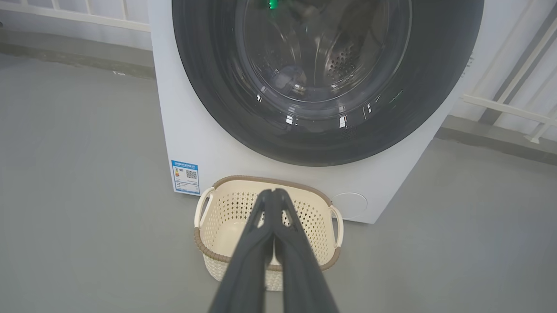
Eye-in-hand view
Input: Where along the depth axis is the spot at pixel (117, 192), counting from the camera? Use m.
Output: 0.636
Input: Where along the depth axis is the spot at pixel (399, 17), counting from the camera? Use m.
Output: 0.362
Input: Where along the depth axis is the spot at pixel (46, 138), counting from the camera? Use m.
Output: 0.747
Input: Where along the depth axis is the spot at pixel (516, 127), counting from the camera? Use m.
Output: 1.304
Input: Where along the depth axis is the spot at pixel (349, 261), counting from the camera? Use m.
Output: 0.579
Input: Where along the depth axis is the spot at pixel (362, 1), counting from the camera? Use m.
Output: 0.365
